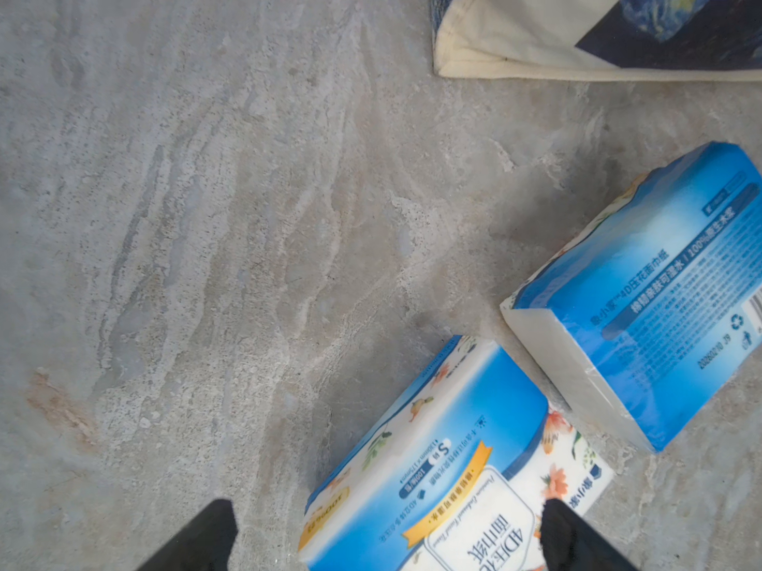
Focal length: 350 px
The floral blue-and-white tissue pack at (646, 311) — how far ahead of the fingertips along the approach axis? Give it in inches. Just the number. 3.6
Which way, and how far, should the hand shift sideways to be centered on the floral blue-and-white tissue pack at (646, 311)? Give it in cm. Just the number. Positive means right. +12.6
